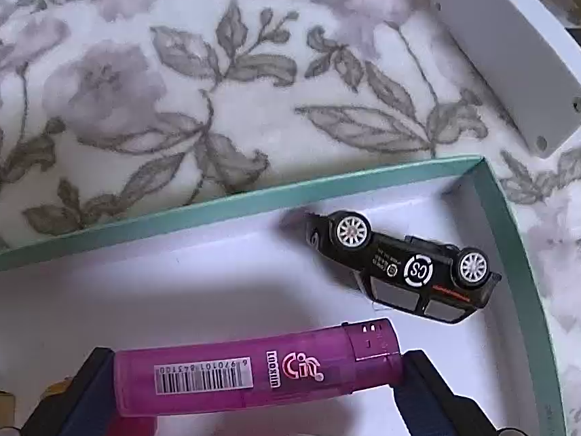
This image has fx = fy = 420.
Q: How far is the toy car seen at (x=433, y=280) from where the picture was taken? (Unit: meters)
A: 0.131 m.
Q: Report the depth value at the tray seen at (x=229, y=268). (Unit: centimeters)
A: 16.6 cm.
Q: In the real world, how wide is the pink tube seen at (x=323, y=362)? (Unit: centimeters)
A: 1.8 cm.
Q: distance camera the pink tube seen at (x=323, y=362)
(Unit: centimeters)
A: 10.8 cm.
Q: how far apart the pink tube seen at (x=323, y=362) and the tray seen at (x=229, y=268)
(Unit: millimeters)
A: 69 mm.
